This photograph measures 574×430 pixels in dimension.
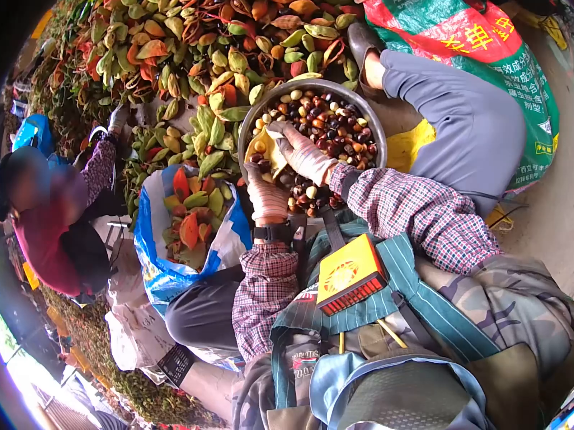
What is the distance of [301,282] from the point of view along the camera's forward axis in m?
0.409

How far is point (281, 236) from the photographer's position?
0.394 meters

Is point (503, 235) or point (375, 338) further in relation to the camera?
point (503, 235)

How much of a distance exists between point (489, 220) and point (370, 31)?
55.9cm

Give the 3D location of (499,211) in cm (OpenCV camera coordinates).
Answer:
(49.2, -1.2, 33.5)

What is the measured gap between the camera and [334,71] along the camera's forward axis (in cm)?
48.2

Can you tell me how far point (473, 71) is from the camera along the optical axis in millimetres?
279

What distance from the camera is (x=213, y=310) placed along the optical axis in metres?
0.375

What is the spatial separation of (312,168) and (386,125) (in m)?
0.304

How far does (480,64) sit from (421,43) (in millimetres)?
146

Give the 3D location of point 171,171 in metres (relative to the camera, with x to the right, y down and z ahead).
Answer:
(-0.356, -0.132, 0.601)

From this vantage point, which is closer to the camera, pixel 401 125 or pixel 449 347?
pixel 449 347

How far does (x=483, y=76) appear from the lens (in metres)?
0.265

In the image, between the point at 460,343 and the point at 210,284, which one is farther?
the point at 210,284

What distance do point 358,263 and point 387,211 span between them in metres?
0.092

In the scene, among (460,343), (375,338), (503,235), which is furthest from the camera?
(503,235)

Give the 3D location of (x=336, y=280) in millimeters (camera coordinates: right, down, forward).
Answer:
(62, 84, 269)

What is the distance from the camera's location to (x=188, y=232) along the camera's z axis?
60.8 centimetres

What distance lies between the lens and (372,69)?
40.3 centimetres

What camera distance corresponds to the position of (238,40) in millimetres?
441

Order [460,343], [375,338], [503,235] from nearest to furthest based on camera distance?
[460,343] < [375,338] < [503,235]

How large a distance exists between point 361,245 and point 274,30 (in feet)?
1.869

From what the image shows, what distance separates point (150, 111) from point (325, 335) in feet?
2.838
